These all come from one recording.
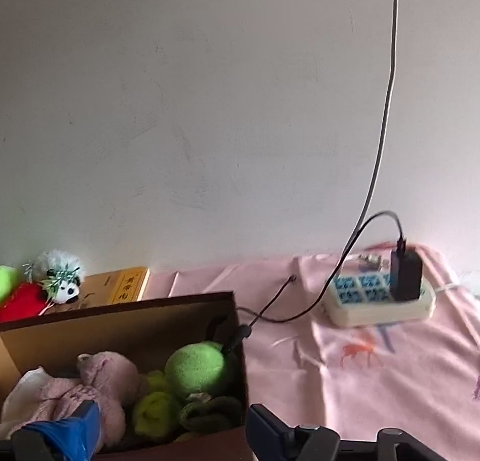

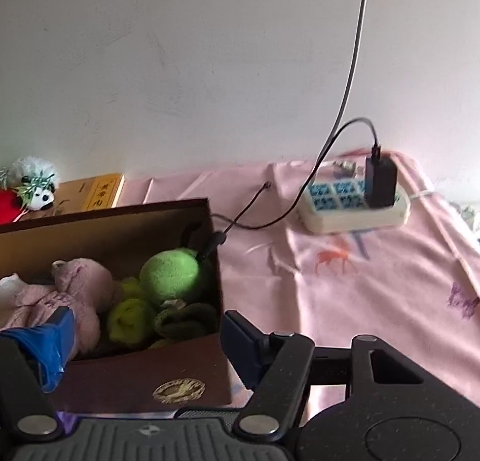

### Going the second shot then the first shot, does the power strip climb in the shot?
no

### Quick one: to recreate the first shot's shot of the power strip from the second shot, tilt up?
yes

